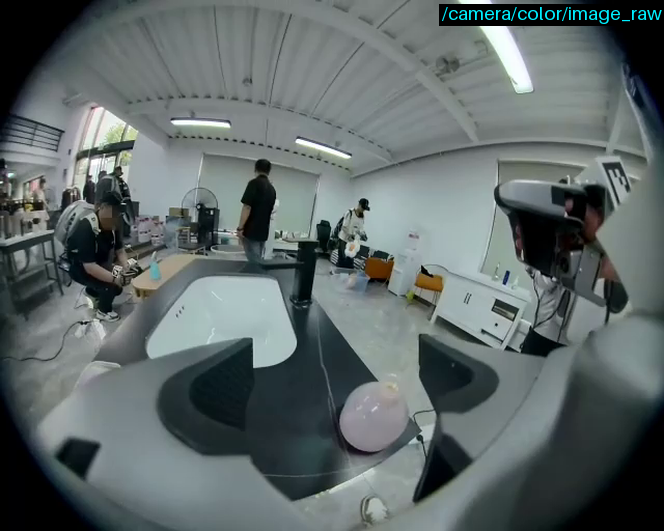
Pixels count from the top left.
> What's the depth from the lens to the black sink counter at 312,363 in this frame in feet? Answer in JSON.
{"estimate_ft": 0.8}
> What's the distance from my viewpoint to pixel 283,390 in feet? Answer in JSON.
{"estimate_ft": 0.6}
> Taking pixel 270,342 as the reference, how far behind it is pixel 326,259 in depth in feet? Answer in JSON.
{"estimate_ft": 13.8}
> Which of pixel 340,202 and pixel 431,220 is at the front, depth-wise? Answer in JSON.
{"estimate": "pixel 431,220"}
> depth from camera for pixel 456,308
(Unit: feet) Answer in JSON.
{"estimate_ft": 5.4}
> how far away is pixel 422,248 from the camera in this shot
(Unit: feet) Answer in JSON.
{"estimate_ft": 8.7}
